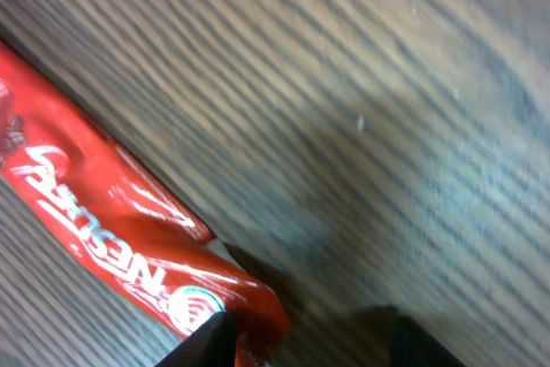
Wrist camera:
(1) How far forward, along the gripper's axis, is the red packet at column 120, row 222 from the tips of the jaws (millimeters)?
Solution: 20 mm or so.
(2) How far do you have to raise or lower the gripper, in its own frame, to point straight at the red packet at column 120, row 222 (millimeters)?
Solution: Go 21 mm up.
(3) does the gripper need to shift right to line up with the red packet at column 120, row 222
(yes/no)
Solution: no
